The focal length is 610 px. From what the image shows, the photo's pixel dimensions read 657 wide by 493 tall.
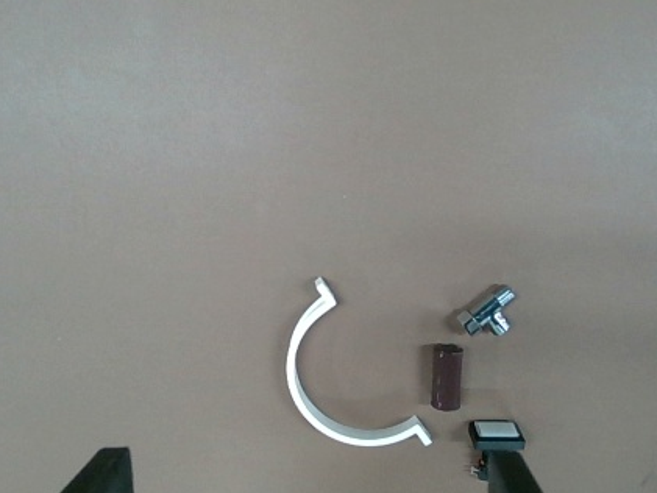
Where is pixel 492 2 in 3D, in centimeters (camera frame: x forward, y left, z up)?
(55.9, -15.2, 22.7)

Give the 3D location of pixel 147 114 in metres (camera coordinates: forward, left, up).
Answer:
(0.576, 0.170, 0.124)

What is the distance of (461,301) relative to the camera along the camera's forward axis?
600 millimetres

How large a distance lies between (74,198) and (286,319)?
235 mm

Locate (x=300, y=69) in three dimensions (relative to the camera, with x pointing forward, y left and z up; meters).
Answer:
(0.569, 0.026, 0.165)

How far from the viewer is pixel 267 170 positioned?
58.3cm

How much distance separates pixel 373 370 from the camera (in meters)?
0.611

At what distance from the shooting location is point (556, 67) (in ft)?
1.860

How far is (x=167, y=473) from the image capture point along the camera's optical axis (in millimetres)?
628

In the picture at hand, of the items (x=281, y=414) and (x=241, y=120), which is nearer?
(x=241, y=120)

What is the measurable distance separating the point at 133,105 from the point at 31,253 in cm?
17.6

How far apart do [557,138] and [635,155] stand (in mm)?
80

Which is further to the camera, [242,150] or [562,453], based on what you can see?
[562,453]

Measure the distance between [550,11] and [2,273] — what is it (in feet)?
1.911

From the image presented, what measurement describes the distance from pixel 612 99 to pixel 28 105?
0.553 m

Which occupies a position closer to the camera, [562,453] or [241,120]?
[241,120]

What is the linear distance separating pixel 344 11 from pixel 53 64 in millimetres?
274

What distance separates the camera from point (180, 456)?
625 mm

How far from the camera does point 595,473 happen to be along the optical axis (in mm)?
626

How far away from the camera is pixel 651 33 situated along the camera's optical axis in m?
0.562

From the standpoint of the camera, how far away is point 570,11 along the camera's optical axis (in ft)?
1.836
